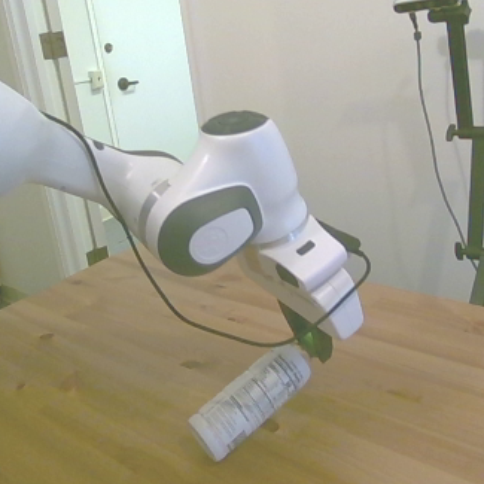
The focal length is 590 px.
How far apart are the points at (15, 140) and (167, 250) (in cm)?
17.5
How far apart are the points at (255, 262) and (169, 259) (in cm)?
12.1
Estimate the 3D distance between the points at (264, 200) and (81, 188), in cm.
19.0
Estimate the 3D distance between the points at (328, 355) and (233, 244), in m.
0.26
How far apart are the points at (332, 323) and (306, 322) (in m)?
0.10
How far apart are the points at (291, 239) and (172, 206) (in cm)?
14.2
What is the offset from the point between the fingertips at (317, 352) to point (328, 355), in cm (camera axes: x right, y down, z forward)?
1.1, -0.2, -1.8
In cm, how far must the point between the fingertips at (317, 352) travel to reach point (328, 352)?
2.4
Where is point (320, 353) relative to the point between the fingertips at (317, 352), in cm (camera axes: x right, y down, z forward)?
0.0, -0.8, -3.1
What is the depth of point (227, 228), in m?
0.56
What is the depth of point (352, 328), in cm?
62.3
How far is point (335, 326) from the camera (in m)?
0.61
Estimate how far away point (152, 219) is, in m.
0.56
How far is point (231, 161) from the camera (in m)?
0.57
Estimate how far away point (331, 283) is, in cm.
60.8
